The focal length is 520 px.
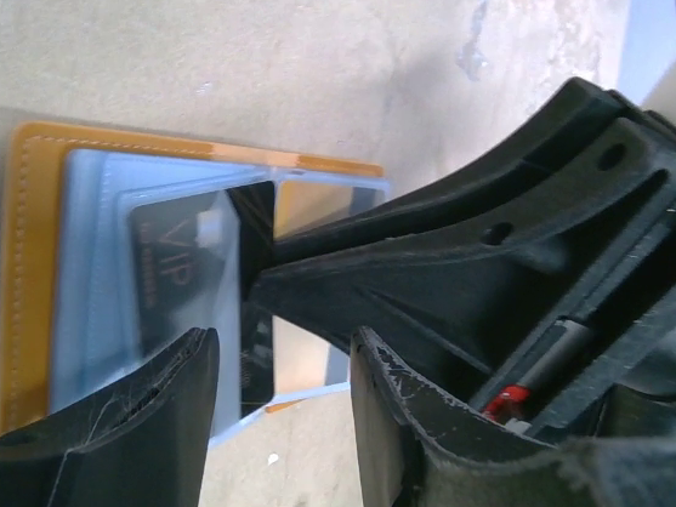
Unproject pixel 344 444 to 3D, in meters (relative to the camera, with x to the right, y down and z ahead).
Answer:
(0.003, 0.101, 0.276)

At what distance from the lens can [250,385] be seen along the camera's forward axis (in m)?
0.188

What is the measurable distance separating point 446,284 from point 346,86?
96mm

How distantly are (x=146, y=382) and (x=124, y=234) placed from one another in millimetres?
55

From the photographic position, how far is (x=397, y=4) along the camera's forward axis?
222 mm

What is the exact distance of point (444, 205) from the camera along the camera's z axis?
0.168m

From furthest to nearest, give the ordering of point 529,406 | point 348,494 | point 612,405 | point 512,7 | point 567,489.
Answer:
point 612,405 > point 512,7 > point 348,494 > point 529,406 > point 567,489

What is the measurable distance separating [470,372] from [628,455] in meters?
0.138

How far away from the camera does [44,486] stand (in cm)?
4.8

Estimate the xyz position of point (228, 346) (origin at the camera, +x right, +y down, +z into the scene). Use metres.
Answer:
(-0.037, 0.031, 0.174)

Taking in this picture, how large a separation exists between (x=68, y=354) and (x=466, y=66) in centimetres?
24.4

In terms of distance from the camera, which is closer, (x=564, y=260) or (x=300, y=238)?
(x=564, y=260)

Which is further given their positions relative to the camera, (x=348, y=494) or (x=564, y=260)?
(x=348, y=494)

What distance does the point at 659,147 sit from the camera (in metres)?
0.121

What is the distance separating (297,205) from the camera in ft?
0.639

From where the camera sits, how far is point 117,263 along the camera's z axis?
137mm

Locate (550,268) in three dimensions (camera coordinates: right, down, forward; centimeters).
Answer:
(5.8, 0.4, 14.5)

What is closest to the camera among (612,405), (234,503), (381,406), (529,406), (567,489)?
(567,489)

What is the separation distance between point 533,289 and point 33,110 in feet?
0.454

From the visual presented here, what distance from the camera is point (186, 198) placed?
0.150 meters

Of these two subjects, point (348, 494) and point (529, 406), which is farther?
point (348, 494)

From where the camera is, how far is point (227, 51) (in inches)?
6.25

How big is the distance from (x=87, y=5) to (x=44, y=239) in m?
0.058
